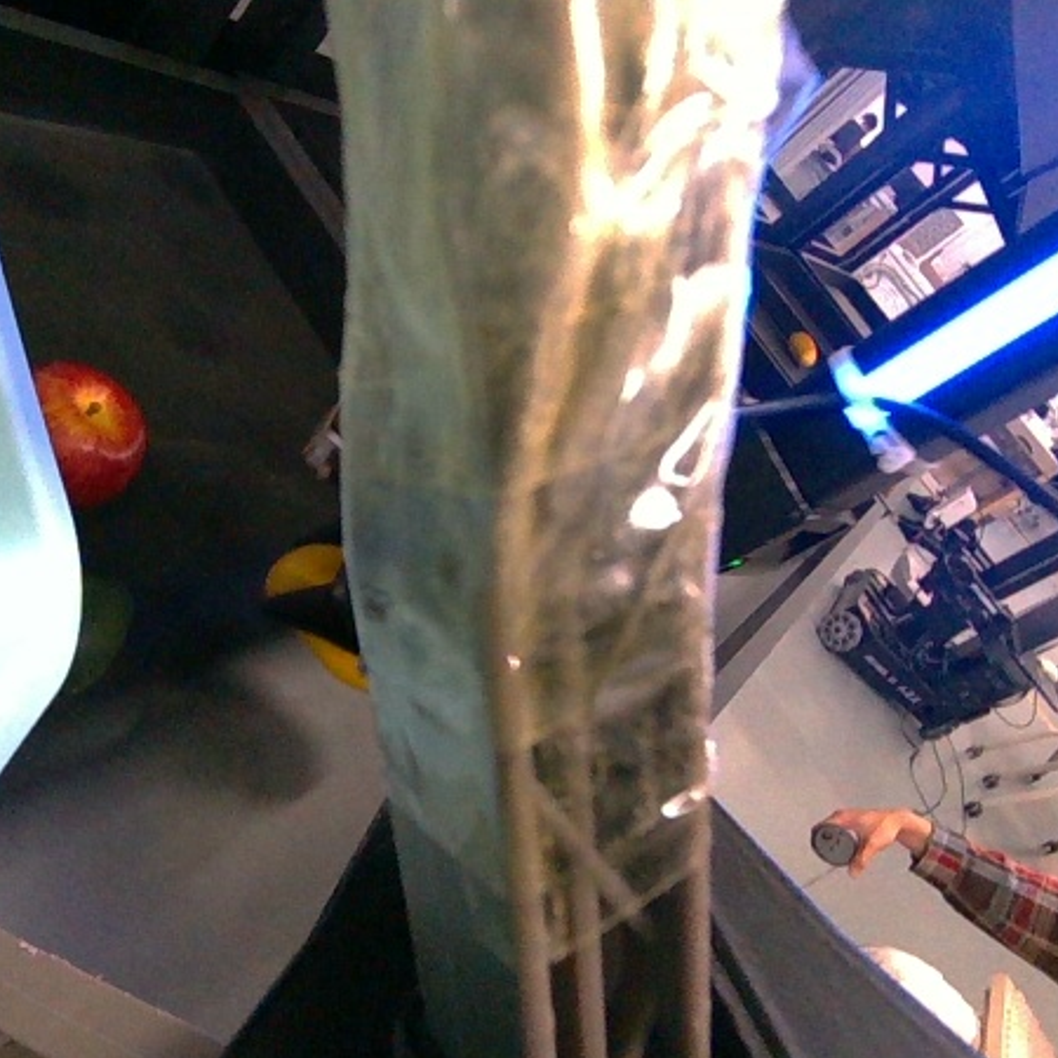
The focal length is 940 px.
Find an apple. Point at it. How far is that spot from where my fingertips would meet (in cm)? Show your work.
Where the fingertips would meet: at (520, 722), depth ≈ 10.2 cm
Apple: at (90, 429), depth ≈ 49.9 cm
Ahead = object depth - fingertip depth = 49.9 - 10.2 = 39.7 cm
Right of the fingertips ≈ -18.8 cm
Down from the fingertips ≈ -8.4 cm
Straight-line distance = √(ahead² + right² + down²) = √(39.7² + (-18.8)² + (-8.4)²) = 44.7 cm
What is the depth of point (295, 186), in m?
0.852
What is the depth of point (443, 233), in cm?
5.1
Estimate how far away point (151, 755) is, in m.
0.485
